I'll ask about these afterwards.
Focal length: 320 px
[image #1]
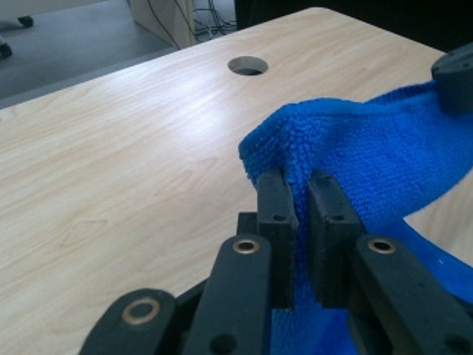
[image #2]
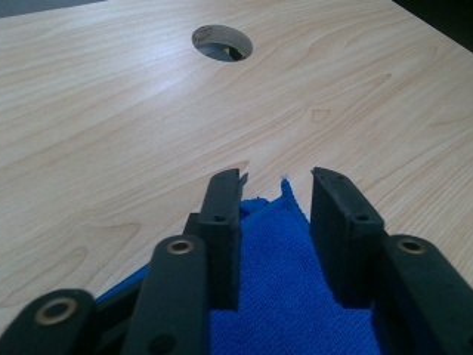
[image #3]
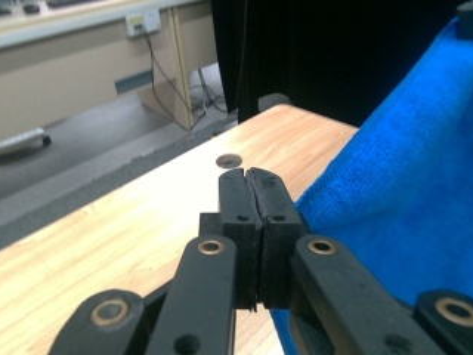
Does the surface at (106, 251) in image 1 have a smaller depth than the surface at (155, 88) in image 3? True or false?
True.
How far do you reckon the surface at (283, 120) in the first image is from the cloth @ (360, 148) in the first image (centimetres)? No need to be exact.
3
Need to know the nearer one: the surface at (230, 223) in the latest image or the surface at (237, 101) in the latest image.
surface at (230, 223) in the latest image
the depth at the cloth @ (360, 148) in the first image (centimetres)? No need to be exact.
12
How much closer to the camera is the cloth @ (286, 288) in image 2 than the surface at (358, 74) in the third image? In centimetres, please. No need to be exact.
125
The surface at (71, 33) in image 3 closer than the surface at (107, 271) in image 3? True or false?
False.
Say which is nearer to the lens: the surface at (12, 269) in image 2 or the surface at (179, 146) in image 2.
surface at (12, 269) in image 2
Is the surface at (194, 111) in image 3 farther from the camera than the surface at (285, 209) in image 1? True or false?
True.
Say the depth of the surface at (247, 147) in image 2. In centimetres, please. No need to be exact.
20
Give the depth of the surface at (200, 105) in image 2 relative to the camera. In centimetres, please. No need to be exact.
21
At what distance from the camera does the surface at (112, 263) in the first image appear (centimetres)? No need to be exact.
21
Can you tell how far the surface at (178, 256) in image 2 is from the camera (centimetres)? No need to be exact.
7
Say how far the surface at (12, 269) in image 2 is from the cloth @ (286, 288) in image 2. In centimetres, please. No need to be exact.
12
